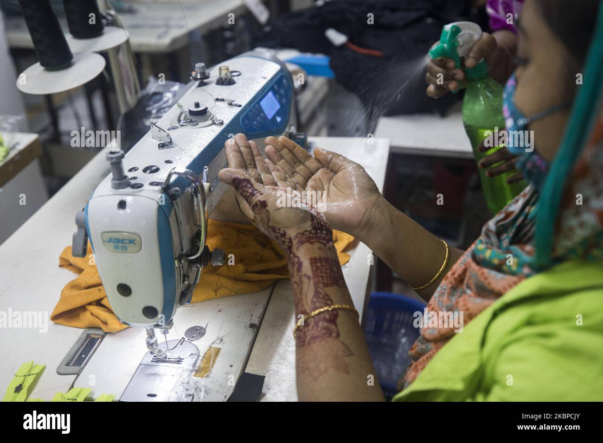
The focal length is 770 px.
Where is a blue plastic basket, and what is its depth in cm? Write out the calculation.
Pixel: (391, 336)
Edges: (388, 398), (393, 294)
Span in pixels = sqrt((393 - 388)^2 + (398 - 294)^2) = 104 px
Real span: about 18.9 cm
Depth = focal length * real span / span in pixels = 770 * 18.9 / 104 = 139.9 cm
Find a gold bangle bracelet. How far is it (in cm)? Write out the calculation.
Pixel: (323, 310)
Edges: (293, 328), (353, 306)
Span in pixels = sqrt((353 - 293)^2 + (328 - 306)^2) = 64 px
Real span: about 6.9 cm
Depth = focal length * real span / span in pixels = 770 * 6.9 / 64 = 83.0 cm
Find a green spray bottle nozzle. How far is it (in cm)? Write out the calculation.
Pixel: (460, 47)
Edges: (448, 23), (476, 79)
Span in pixels = sqrt((476 - 448)^2 + (79 - 23)^2) = 63 px
Real span: about 8.4 cm
Depth = focal length * real span / span in pixels = 770 * 8.4 / 63 = 102.7 cm
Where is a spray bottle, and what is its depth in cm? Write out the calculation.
Pixel: (478, 106)
Edges: (456, 22), (503, 206)
Span in pixels = sqrt((503 - 456)^2 + (206 - 22)^2) = 190 px
Real span: about 26.5 cm
Depth = focal length * real span / span in pixels = 770 * 26.5 / 190 = 107.4 cm
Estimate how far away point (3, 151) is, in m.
1.323
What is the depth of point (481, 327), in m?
0.756
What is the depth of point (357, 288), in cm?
102.6
